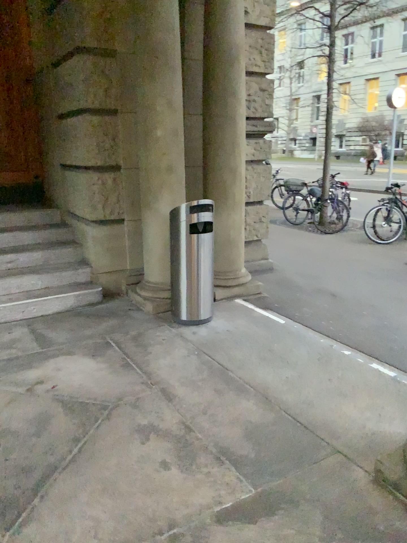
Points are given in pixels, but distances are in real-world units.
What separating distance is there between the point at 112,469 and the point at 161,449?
0.25 m

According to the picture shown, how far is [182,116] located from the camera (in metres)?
3.93

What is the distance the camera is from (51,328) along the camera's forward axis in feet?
12.1

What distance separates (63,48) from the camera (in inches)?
165

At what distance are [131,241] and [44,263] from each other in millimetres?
936

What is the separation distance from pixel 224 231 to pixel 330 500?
2.84 meters

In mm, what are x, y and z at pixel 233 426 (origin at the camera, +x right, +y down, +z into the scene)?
(162, 854, 2391)

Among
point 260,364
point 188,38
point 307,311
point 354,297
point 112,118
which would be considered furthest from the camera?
point 354,297

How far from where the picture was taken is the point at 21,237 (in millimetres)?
4770

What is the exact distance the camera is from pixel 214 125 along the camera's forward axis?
4.19 meters

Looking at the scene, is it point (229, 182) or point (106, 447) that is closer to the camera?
point (106, 447)

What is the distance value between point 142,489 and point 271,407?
0.91 meters

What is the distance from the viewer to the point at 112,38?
158 inches

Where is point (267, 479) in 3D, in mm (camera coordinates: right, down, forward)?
(287, 951, 2002)

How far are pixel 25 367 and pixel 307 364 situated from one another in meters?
1.92

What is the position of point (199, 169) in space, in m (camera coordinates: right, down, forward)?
(-0.03, -0.90, 4.22)

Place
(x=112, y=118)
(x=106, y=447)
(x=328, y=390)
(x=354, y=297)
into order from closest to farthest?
1. (x=106, y=447)
2. (x=328, y=390)
3. (x=112, y=118)
4. (x=354, y=297)

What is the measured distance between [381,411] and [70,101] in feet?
11.9

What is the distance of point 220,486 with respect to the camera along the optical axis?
196cm

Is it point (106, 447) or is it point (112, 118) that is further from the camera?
point (112, 118)

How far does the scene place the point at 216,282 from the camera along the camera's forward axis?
4.53 m

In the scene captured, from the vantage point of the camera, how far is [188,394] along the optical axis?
2.71 metres

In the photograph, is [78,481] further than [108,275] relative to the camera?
No
